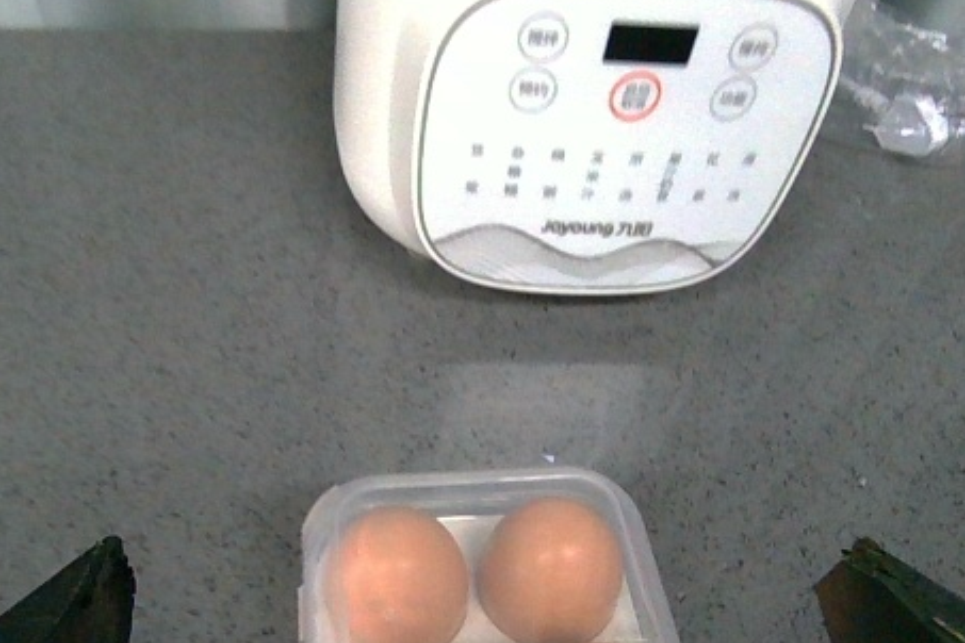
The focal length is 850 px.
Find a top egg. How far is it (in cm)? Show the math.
Pixel: (399, 571)
Edge pixels: (329, 583), (467, 583)
Span in the image = 467 - 329 = 138 px
Actual span ~ 3.9 cm
Distance = focal length * actual span / span in the image = 850 * 3.9 / 138 = 24.0 cm
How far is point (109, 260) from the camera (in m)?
0.401
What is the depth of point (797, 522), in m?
0.329
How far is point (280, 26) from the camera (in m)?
0.562
